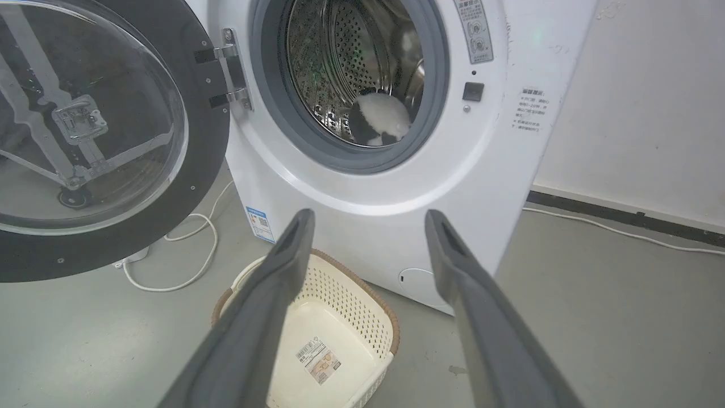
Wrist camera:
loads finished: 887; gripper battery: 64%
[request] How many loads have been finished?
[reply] 887 loads
[request] Please give distance of the surface at (204,234) from the door at (210,141). Tell me briefly.
[reply] Estimated: 18.9 inches.
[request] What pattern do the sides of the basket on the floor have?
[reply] The sides of the basket are covered in rows of small holes.
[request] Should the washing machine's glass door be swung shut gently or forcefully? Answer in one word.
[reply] Gently
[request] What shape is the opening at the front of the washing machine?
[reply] Round
